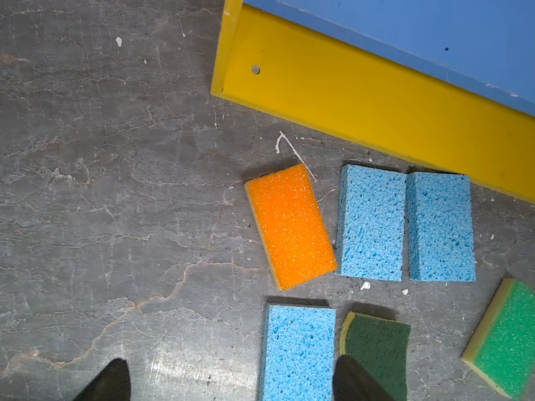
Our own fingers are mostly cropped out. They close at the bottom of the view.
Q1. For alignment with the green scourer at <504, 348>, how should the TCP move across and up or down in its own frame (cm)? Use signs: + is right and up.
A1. [+31.9, -19.3]

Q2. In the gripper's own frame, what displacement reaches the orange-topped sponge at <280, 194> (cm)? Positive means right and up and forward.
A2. [+5.4, -3.2, +22.2]

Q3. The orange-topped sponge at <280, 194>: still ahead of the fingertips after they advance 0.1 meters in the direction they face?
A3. Yep.

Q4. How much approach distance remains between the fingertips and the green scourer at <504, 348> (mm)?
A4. 167

